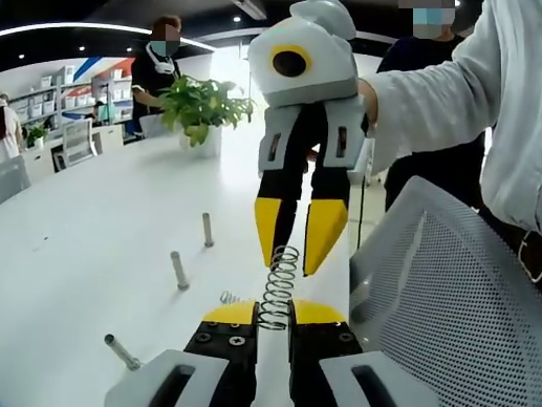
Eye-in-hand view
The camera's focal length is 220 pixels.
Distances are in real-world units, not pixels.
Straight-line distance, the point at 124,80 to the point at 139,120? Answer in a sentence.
The 3D distance between the point at 124,80 and the point at 139,120 comes to 426.6 centimetres.
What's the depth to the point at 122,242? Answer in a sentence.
Seen from the camera, the point at 122,242 lies at a depth of 33.5 centimetres.
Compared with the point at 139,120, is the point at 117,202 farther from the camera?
no
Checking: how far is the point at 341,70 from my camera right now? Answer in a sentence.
Along the camera's viewing axis, the point at 341,70 is 12.8 centimetres out.
